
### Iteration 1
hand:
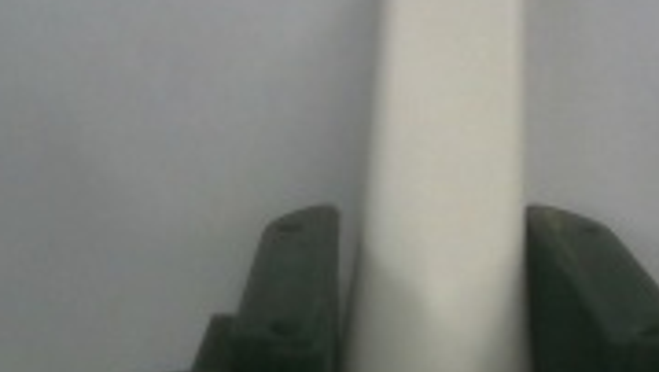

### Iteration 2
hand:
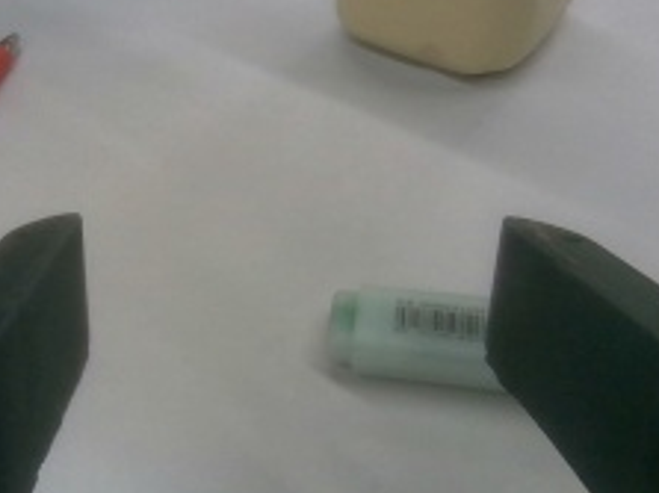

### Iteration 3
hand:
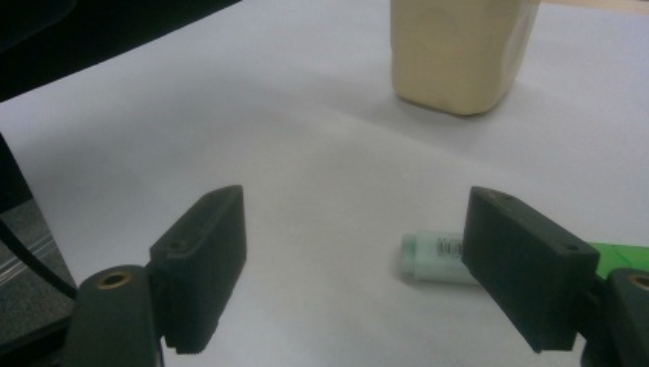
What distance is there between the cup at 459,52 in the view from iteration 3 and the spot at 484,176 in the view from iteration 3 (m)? 0.082 m
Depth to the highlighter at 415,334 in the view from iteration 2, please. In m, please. 0.173 m
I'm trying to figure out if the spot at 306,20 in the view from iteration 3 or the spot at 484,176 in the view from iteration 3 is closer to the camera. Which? The spot at 484,176 in the view from iteration 3
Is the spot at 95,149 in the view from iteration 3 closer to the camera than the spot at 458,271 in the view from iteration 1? No
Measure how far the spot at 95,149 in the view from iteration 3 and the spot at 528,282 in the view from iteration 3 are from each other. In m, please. 0.339 m
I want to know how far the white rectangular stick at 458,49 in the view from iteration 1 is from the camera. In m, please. 0.088 m
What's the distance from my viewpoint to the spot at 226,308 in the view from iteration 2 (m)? 0.195 m
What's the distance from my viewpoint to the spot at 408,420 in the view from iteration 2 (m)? 0.175 m
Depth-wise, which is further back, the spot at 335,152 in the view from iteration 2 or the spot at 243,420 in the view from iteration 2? The spot at 335,152 in the view from iteration 2
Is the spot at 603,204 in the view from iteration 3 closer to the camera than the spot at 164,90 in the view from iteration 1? No
